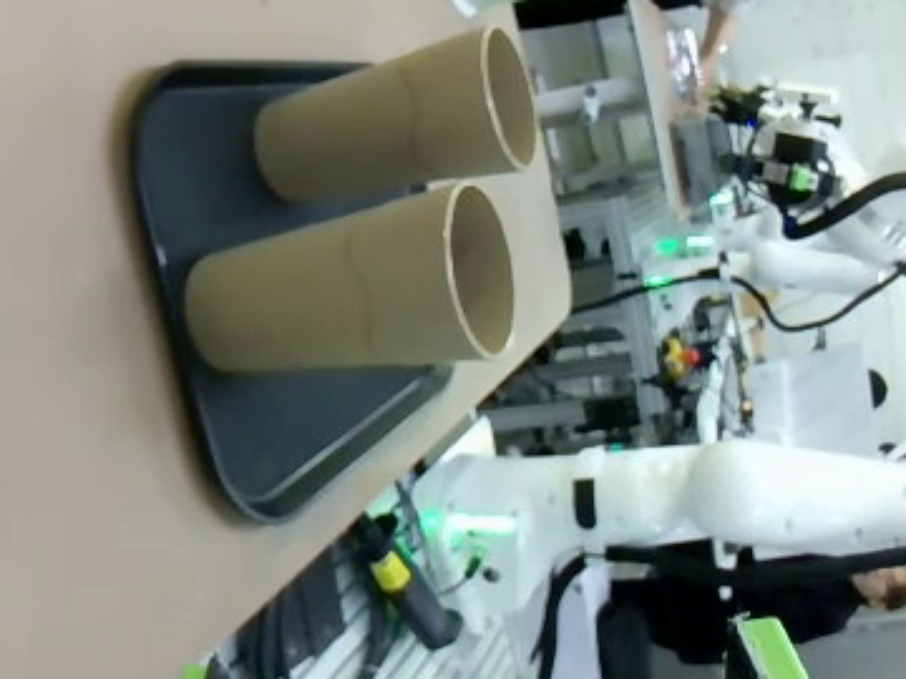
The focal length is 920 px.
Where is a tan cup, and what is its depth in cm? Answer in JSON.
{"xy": [444, 111], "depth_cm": 48.2}
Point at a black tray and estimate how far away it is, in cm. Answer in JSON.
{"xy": [280, 433], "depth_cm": 53.6}
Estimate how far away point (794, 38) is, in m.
4.499
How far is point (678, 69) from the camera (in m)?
2.362
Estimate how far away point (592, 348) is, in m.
2.652
